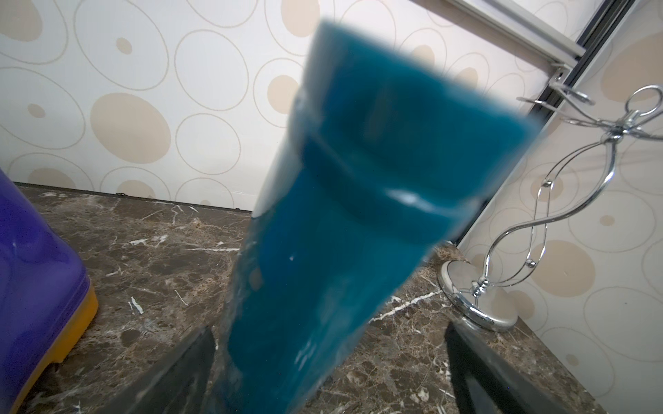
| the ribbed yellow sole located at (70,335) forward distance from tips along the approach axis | 7 centimetres |
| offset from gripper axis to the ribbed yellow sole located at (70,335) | left by 23 centimetres; down by 10 centimetres |
